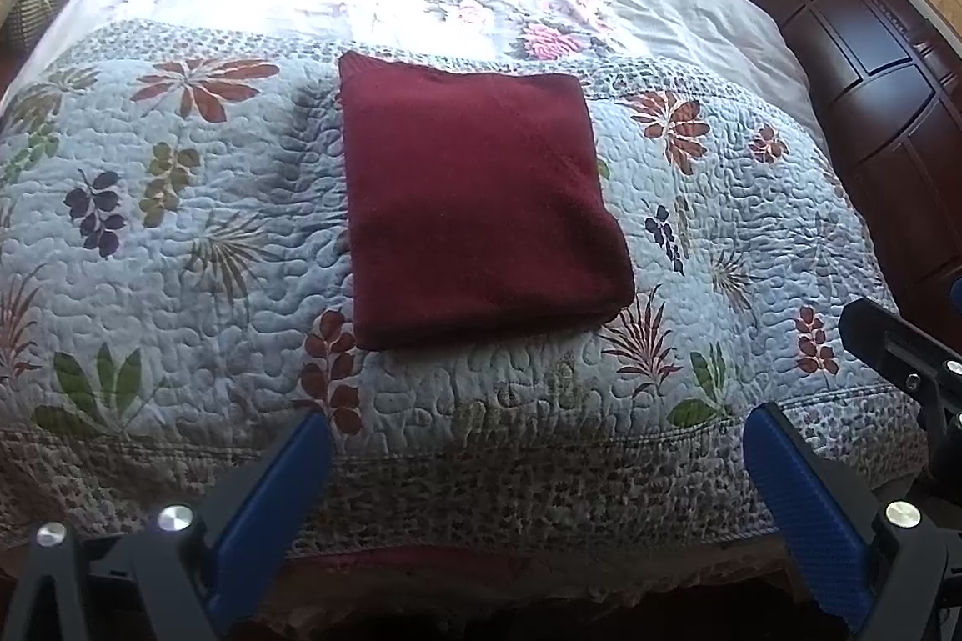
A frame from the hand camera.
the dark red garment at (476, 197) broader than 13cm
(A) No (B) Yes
(B) Yes
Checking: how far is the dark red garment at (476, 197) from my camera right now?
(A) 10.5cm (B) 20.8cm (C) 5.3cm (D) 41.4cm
(D) 41.4cm
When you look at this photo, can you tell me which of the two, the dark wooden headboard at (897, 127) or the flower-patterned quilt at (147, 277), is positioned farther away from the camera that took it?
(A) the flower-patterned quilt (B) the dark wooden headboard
(B) the dark wooden headboard
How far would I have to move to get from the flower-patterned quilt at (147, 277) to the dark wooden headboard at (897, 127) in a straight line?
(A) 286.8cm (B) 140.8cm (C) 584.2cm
(B) 140.8cm
